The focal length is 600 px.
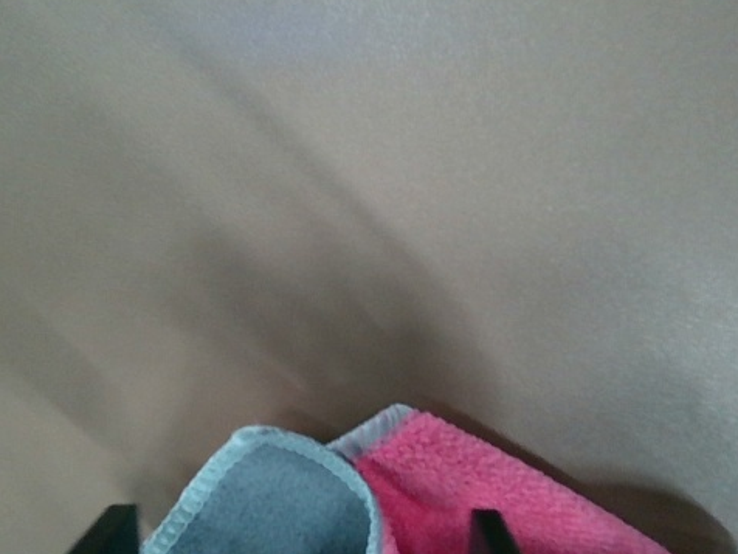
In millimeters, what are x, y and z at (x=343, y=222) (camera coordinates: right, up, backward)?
(-7, 14, -157)

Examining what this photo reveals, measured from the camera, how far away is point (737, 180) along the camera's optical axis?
0.148 metres

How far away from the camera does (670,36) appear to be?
0.465ft

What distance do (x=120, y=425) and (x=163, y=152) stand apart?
82mm

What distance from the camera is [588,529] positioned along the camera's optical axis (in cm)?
15.6

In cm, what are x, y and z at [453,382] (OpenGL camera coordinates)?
(2.3, -2.9, -16.5)

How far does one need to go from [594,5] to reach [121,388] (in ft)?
0.523

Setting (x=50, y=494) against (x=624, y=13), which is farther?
(x=50, y=494)

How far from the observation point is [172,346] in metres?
0.168

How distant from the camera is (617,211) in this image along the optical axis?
0.152 meters

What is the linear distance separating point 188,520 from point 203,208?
3.28 inches

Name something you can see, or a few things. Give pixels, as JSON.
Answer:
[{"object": "towel", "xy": [462, 512]}]

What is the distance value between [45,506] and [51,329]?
6.1cm

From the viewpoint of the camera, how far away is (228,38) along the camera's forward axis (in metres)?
0.148

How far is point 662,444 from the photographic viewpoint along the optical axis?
16.5cm

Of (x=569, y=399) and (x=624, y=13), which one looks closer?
(x=624, y=13)

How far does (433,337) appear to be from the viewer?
16.2 centimetres

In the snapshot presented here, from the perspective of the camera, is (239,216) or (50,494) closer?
(239,216)
